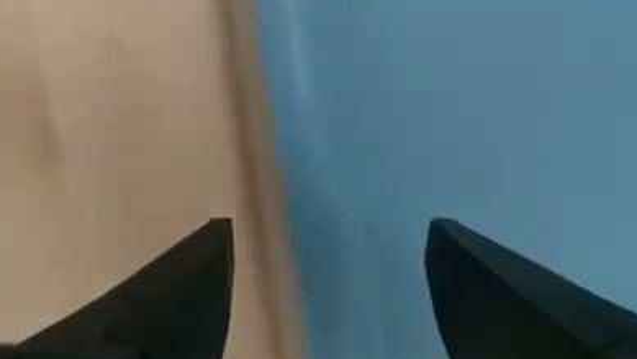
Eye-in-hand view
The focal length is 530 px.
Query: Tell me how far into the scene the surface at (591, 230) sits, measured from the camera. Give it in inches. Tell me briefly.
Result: 5.7 inches.
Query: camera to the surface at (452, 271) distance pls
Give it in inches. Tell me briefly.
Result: Somewhere near 3.7 inches.
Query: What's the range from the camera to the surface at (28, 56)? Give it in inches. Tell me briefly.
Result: The surface at (28, 56) sits about 4.0 inches away.
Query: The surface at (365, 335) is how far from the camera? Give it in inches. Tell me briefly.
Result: I'd say 5.2 inches.
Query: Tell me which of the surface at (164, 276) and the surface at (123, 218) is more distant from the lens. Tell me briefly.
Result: The surface at (123, 218), by depth.
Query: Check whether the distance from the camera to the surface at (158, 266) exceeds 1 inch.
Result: yes
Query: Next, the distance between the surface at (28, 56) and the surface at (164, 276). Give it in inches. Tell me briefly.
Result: ~2.3 inches
